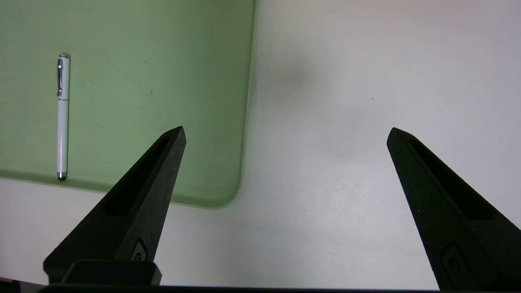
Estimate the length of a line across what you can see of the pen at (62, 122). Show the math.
Actual span: about 14.0 cm
Opposite edges: (61, 180), (64, 53)
Apparent span = sqrt((64 - 61)^2 + (180 - 53)^2) = 127 px
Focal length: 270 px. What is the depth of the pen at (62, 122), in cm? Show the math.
Depth = focal length * actual span / apparent span = 270 * 14.0 / 127 = 29.8 cm
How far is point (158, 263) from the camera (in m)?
0.303
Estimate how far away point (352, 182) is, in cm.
27.3
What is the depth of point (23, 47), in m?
0.289
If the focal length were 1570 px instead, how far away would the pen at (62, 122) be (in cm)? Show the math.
Depth = focal length * actual span / apparent span = 1570 * 14.0 / 127 = 173.1 cm
